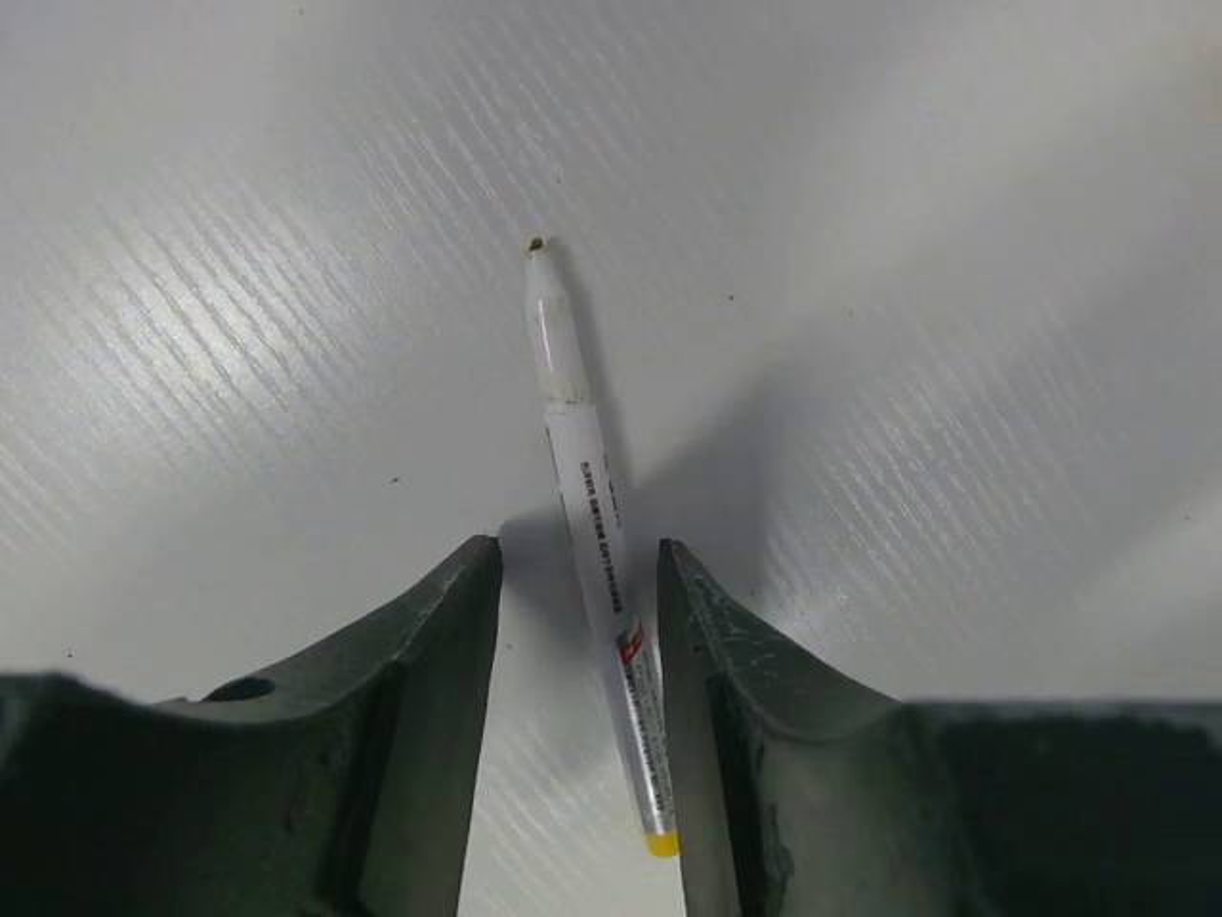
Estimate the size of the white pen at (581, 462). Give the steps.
Real size ≈ 13.0 cm
Edges: (530, 244), (673, 854)
Size in pixels = √((673 - 530)² + (854 - 244)²) = 627 px
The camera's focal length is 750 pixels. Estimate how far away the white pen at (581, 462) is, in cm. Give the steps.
Distance from the camera = focal length × real size / size in pixels = 750 × 13.0 / 627 = 15.6 cm
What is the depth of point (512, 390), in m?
0.143
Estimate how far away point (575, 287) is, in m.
0.137
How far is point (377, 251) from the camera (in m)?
0.137
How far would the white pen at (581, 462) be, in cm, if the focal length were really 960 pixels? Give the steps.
Distance from the camera = focal length × real size / size in pixels = 960 × 13.0 / 627 = 19.9 cm
